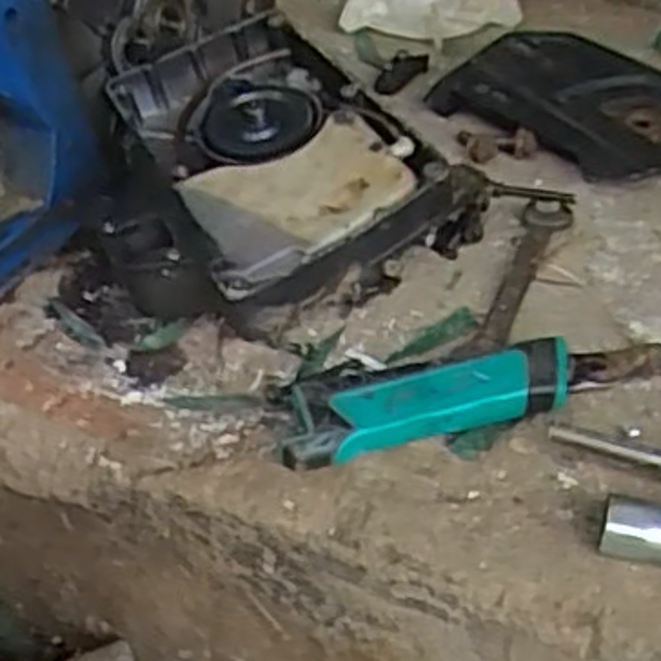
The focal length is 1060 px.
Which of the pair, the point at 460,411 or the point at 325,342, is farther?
the point at 325,342

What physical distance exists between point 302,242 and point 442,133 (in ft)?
0.605

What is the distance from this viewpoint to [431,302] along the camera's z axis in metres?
0.528

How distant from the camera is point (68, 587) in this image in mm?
558

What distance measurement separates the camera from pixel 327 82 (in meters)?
0.606

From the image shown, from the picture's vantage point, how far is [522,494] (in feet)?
1.387

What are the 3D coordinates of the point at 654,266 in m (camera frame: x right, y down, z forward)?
(0.166, -0.033, 0.536)

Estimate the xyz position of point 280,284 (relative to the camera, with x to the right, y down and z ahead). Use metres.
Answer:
(-0.023, -0.021, 0.501)

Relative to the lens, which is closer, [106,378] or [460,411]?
[460,411]

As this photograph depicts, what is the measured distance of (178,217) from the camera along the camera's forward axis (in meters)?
0.533

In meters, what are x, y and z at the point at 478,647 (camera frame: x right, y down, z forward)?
(0.058, 0.124, 0.402)

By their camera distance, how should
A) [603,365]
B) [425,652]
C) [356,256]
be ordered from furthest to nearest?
[356,256] → [603,365] → [425,652]

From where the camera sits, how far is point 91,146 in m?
0.607

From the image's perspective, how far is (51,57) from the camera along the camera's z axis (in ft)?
1.954

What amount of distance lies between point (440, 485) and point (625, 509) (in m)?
0.079

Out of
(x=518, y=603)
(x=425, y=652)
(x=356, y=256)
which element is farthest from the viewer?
(x=356, y=256)

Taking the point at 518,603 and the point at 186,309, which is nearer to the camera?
the point at 518,603

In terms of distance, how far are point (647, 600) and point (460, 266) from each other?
8.68 inches

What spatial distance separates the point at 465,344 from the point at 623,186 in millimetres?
164

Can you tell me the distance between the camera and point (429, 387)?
0.445 m

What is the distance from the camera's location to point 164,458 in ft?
1.542

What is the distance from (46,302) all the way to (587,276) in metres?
0.279

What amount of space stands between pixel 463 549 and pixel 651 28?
49.1 cm
